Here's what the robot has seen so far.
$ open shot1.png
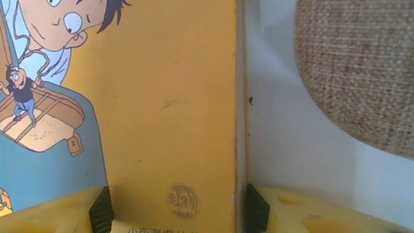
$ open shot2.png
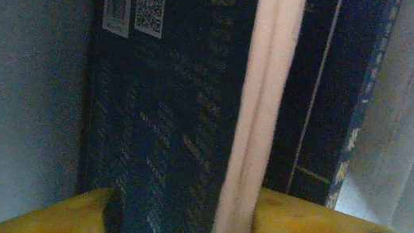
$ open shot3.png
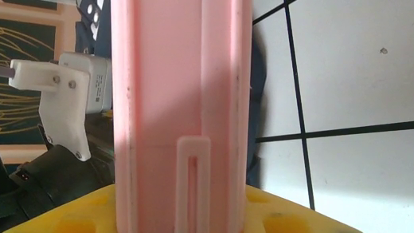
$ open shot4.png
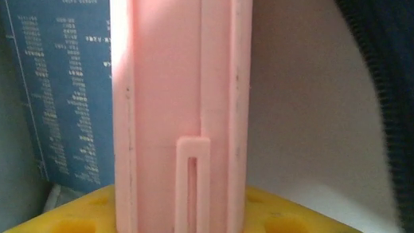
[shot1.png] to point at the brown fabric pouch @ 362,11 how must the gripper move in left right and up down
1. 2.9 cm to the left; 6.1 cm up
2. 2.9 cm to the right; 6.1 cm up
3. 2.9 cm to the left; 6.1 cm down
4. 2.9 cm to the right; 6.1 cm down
2. 2.9 cm to the right; 6.1 cm up
